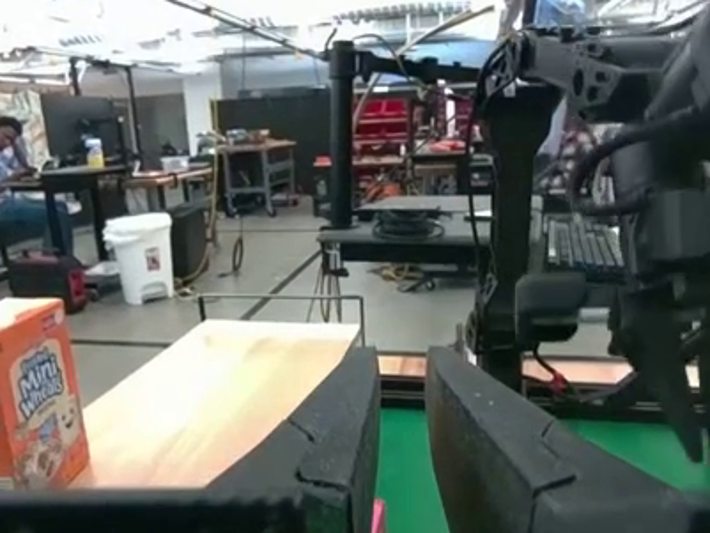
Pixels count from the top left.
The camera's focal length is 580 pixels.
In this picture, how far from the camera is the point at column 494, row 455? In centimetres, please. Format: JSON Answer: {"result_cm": 6.8}
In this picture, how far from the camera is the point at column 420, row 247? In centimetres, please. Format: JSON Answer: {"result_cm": 115.4}
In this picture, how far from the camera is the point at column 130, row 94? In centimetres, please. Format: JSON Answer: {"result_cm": 500.8}
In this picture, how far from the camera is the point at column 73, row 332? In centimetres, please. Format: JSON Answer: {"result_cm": 351.0}
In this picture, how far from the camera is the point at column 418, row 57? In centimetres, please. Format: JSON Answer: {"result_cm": 122.0}
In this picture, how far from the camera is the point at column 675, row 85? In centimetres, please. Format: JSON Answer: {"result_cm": 30.2}
